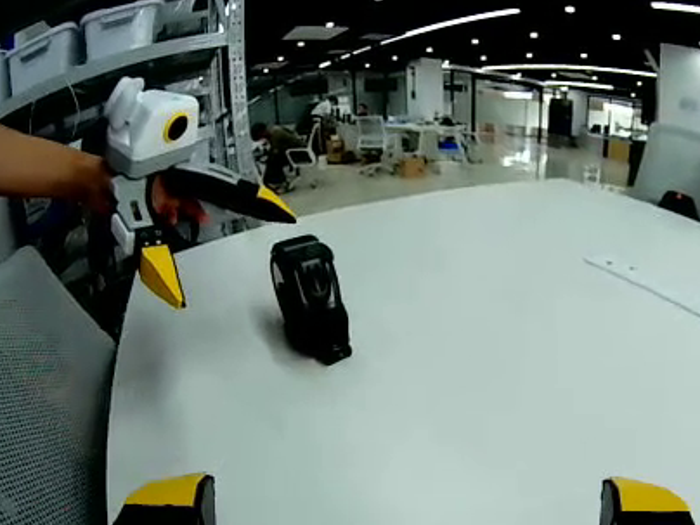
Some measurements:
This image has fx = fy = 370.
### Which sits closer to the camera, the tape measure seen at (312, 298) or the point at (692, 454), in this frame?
The point at (692, 454)

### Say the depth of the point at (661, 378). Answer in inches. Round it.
8 in

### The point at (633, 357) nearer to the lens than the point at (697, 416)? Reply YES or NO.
NO

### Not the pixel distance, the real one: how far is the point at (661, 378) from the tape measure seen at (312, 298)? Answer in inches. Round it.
12 in

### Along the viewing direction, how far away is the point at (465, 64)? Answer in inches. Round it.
193 in

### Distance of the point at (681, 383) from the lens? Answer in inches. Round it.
8 in

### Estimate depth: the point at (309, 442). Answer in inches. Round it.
9 in

